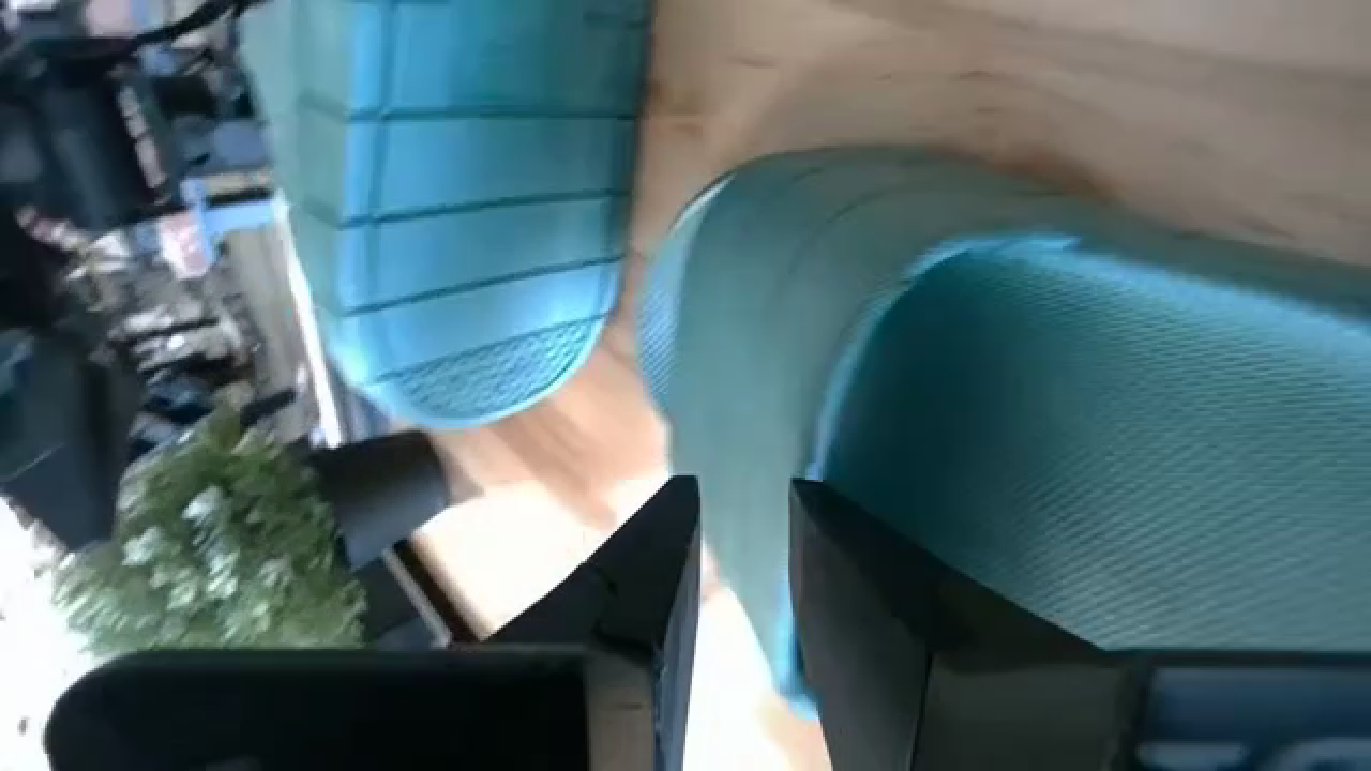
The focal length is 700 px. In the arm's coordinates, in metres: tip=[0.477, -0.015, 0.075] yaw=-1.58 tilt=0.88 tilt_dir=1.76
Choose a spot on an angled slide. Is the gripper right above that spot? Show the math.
Angled slide: pixel (1029, 386)
Spot straight below the gripper: (943, 405)
Error right in the picture ~ 0.013 m
Error up in the picture ~ 0.007 m
Picture right, in the arm's axes = (cos(yaw), sin(yaw)) = (cos(-1.58), sin(-1.58)) = (-0.009, -1.000)
Picture up, in the arm's axes = (-sin(yaw), cos(yaw)) = (1.000, -0.009)
Move = error right * picture right + error up * picture up = 0.013 * (-0.009, -1.000) + 0.007 * (1.000, -0.009) = (0.007, -0.013) m
Goal = tip + move = (0.477, -0.015) + (0.007, -0.013) = (0.484, -0.028) m
Length of the move = sqrt(0.007**2 + (-0.013)**2) = 0.015 m
Lined up (within 0.02 m)? 0.015 < 0.02, so yes
